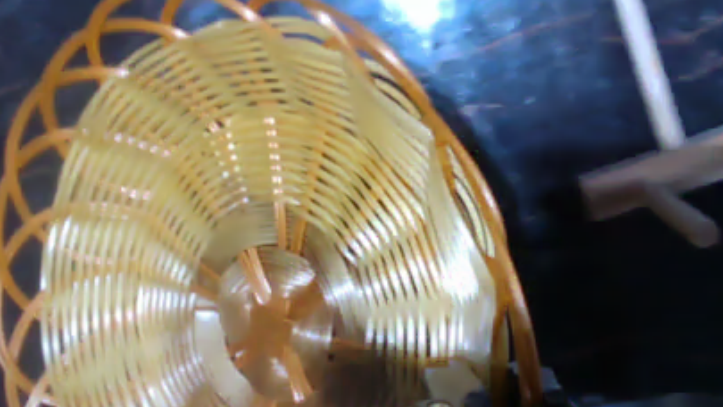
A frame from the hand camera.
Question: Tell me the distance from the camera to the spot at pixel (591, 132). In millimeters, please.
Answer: Roughly 372 millimeters.

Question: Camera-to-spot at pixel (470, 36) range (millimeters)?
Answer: Roughly 363 millimeters.

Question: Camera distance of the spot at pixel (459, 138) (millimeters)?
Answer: Roughly 370 millimeters.

